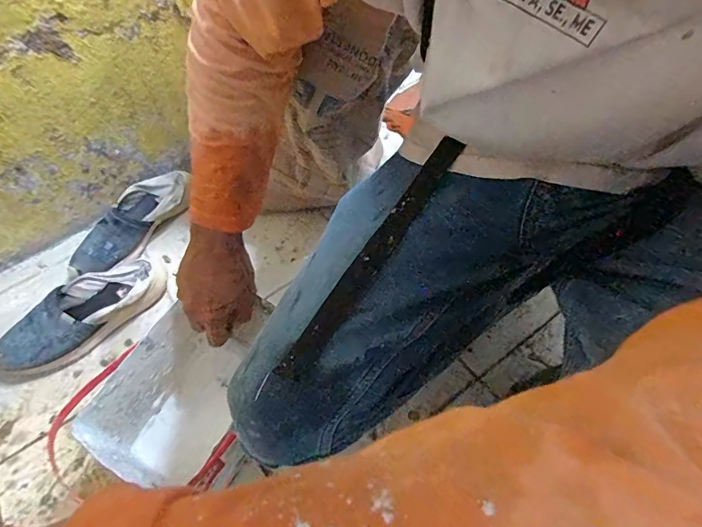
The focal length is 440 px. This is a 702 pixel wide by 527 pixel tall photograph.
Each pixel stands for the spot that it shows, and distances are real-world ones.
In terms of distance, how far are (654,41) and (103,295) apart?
2.507ft

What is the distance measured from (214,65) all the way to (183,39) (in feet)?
1.347

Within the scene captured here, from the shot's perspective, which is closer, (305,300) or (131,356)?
(305,300)

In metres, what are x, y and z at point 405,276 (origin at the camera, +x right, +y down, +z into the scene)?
(0.048, 0.011, 0.397)

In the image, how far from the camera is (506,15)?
218 mm

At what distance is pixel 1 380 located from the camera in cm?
66.7

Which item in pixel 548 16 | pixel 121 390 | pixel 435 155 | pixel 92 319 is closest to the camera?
pixel 548 16

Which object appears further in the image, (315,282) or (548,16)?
(315,282)

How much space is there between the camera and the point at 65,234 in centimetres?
81.3

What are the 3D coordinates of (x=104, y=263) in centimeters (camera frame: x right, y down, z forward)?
(-41.0, -0.1, 72.9)

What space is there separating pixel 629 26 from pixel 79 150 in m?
0.796

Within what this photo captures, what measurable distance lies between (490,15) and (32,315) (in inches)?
29.27

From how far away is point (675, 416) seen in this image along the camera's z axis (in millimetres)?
92

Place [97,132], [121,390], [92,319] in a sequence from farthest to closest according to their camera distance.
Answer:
1. [97,132]
2. [92,319]
3. [121,390]

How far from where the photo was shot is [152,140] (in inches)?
31.22

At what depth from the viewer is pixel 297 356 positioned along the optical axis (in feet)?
1.308

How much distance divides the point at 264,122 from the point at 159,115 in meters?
0.435

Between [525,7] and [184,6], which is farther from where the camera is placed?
[184,6]

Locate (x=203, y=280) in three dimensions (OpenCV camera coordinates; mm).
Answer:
(-163, 18, 486)

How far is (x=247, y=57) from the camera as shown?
38.5 centimetres

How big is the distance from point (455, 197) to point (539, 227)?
73mm

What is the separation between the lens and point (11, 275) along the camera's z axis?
78.2 centimetres

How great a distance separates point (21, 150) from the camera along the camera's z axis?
0.677 metres
